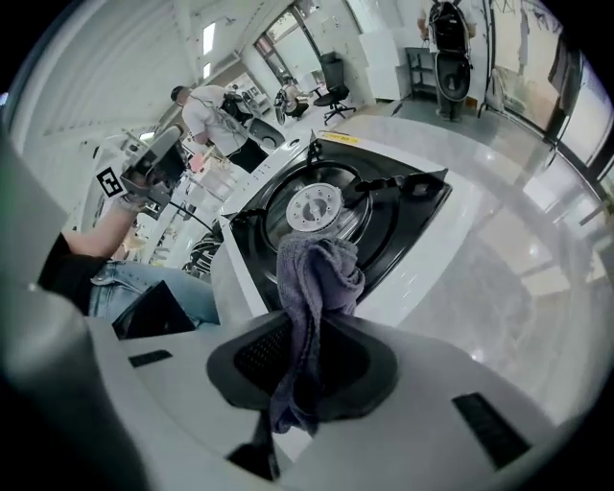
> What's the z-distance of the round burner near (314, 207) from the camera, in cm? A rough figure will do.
about 17 cm
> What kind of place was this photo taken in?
It looks like a bright indoor workspace or lab with white walls, an office chair and several people.
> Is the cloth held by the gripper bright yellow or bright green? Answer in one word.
Neither
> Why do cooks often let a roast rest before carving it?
Resting helps the meat hold on to its juices when it is cut.
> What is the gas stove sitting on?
The stove is sitting on a shiny, pale countertop.
